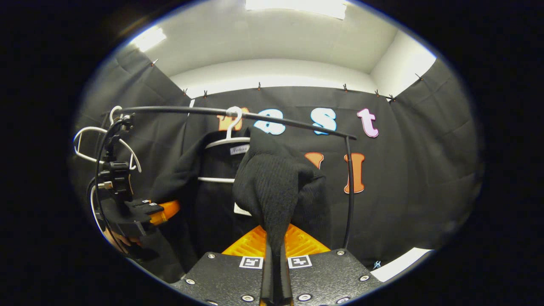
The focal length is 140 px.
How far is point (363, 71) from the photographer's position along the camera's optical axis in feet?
6.104

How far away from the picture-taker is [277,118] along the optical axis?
14.43 inches

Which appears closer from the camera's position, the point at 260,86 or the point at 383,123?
the point at 383,123

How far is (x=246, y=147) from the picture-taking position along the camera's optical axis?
0.290m

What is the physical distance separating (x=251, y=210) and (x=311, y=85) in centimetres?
133.9

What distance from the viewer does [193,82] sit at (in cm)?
186.2

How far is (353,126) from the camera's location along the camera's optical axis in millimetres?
907

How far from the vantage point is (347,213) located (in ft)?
2.561

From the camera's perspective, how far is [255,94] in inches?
44.23

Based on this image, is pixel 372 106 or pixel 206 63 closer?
pixel 372 106

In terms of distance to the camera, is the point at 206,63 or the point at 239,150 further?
the point at 206,63

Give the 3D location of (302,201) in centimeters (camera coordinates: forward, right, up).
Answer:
(15.7, 3.7, -6.4)

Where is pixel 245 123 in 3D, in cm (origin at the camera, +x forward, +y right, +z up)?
(106.0, -22.6, 29.9)

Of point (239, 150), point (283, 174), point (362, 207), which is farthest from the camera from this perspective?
point (362, 207)

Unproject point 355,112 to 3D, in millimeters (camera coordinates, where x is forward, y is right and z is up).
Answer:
(936, 700, 419)

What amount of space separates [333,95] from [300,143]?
2.065 ft

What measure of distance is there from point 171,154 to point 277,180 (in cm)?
111.4

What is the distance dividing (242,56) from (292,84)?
175.2 cm

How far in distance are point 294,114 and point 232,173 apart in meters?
0.862

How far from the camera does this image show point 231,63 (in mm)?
1937

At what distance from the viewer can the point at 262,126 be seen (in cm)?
103.9

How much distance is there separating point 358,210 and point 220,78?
268.7 cm

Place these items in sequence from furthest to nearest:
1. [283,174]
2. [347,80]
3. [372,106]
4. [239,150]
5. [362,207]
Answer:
[347,80]
[372,106]
[362,207]
[239,150]
[283,174]
